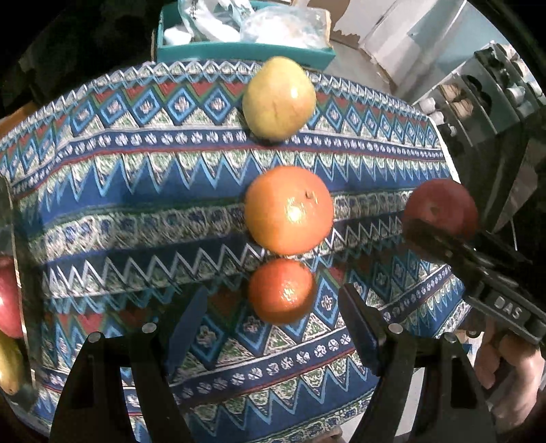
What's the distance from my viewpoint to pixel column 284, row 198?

13.0 cm.

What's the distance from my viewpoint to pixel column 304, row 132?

21.2 cm.

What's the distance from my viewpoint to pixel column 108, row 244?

11.3 cm.

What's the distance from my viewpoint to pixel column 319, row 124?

22.0 cm.

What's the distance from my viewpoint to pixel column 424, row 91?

81.9 cm.

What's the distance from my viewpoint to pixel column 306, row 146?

20.9 cm.

